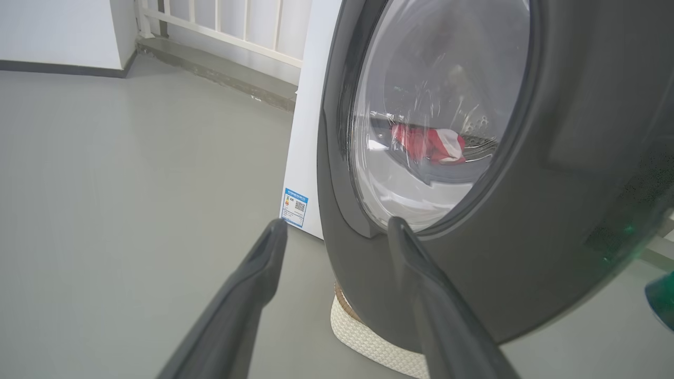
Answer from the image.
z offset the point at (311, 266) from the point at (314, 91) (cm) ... 16.9
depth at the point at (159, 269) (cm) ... 56.0
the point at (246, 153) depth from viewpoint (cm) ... 101.1
